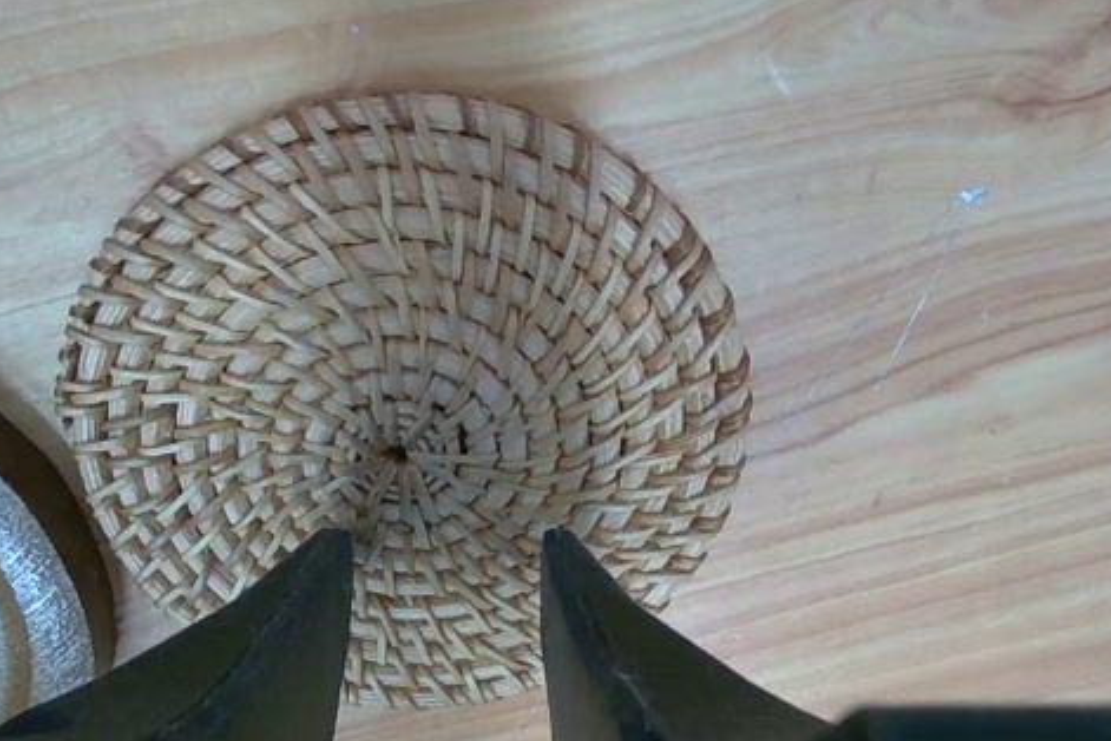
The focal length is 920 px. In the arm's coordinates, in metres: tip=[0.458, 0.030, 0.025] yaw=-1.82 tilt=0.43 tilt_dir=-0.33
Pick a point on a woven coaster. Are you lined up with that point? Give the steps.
Woven coaster: pixel (413, 322)
Where the gripper would land: (444, 543)
Offset right in the image ~ -0.004 m
Offset up in the image ~ 0.038 m
Image right, in the arm's axes = (cos(yaw), sin(yaw)) = (cos(-1.82), sin(-1.82)) = (-0.247, -0.969)
Image up, in the arm's axes = (-sin(yaw), cos(yaw)) = (0.969, -0.247)
Move = offset right * image right + offset up * image up = -0.004 * (-0.247, -0.969) + 0.038 * (0.969, -0.247) = (0.038, -0.006) m
New position = tip + move = (0.458, 0.030) + (0.038, -0.006) = (0.496, 0.024) m
Distance to move = sqrt(0.038**2 + (-0.006)**2) = 0.038 m
Lined up (within 0.02 m)? 0.038 >= 0.02, so no
